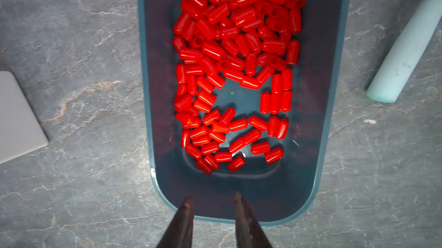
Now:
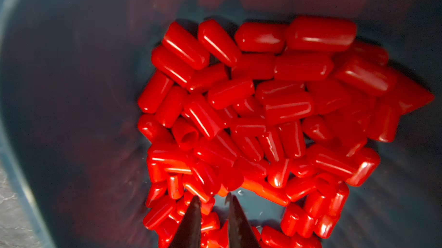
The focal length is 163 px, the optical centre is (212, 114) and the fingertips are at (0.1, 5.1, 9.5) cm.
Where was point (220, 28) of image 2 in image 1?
out of view
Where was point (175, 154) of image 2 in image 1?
[192, 53]
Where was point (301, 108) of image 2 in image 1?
[250, 14]
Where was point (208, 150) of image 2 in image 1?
[209, 46]
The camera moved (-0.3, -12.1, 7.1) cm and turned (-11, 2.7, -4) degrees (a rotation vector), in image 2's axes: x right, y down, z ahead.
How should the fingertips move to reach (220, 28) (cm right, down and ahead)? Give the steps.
Same point in image 1: out of view, so can't triangulate
Estimated depth ≈ 7.6 cm
Right of the camera ≈ 0.4 cm
Down from the camera ≈ -3.7 cm
From the fingertips = (right, down, depth) - fingertips = (0.4, -3.7, 7.6) - (0.1, 5.1, 9.5) = (0.3, -8.8, -1.9) cm
Would the fingertips close on that exact spot? no
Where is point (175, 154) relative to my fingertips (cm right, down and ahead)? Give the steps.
Same point in image 1: (192, 53)
Lens distortion: small, but non-square pixels can throw off triangulation
Estimated depth ≈ 9.5 cm
Right of the camera = (x - centre x) * depth / focal length = (175 - 212) * 9.5 / 163 = -2.2 cm
Down from the camera = (y - centre y) * depth / focal length = (154 - 114) * 9.5 / 163 = 2.3 cm
From the fingertips = (right, down, depth) - fingertips = (-2.2, 2.3, 9.5) - (0.1, 5.1, 9.5) = (-2.3, -2.8, 0.0) cm
Would the fingertips close on that exact spot? no
